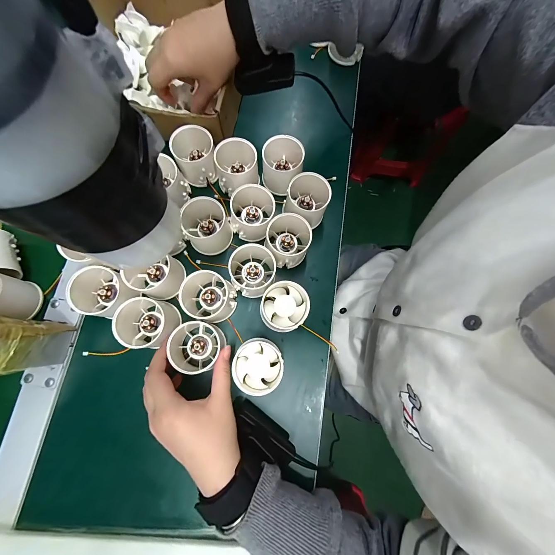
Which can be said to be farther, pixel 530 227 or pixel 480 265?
pixel 480 265

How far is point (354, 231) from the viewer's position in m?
1.437

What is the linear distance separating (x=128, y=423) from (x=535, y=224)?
1.404 ft

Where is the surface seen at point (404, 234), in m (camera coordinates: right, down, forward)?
(0.687, -0.230, 1.389)

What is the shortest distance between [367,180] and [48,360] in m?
1.278

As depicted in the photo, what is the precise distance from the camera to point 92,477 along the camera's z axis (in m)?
0.273

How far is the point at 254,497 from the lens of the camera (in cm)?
21.6

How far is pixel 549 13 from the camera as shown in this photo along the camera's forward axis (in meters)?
0.174

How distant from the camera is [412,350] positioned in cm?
23.6

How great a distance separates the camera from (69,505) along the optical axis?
26.3 cm

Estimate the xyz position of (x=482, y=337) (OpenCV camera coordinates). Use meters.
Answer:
(0.157, 0.045, 0.196)

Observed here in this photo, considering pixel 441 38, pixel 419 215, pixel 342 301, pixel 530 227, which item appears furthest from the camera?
pixel 419 215

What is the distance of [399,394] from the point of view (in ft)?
0.804

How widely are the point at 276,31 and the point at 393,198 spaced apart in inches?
46.51

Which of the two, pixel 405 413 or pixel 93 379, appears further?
pixel 93 379

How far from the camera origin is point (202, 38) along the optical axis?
263 mm

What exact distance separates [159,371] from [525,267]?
0.299 m

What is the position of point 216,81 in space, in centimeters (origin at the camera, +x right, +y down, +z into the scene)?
(-7.0, -22.2, 29.1)

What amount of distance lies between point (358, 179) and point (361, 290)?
0.927 metres

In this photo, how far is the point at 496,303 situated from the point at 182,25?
0.389 meters

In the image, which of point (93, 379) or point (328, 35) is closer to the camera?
point (328, 35)

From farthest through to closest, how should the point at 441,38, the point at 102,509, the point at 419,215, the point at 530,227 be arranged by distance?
the point at 419,215 → the point at 102,509 → the point at 441,38 → the point at 530,227

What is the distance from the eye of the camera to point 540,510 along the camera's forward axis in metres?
0.146
